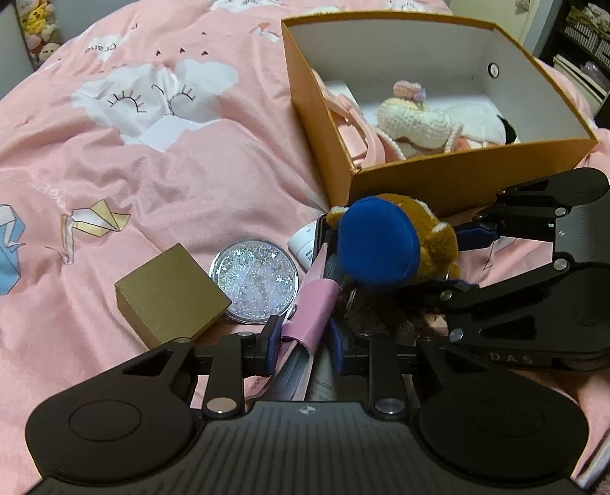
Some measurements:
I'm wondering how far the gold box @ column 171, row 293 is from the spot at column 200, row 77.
28.1 cm
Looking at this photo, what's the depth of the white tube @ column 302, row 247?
23.7 cm
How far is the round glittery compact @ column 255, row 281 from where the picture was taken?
22.3 cm
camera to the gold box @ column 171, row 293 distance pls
17.4 cm
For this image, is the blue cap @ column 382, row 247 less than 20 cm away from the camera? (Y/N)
Y
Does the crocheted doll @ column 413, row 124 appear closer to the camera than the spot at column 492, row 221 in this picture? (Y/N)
N
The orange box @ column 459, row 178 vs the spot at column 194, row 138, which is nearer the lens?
the orange box @ column 459, row 178
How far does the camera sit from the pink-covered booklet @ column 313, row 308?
13.7 cm
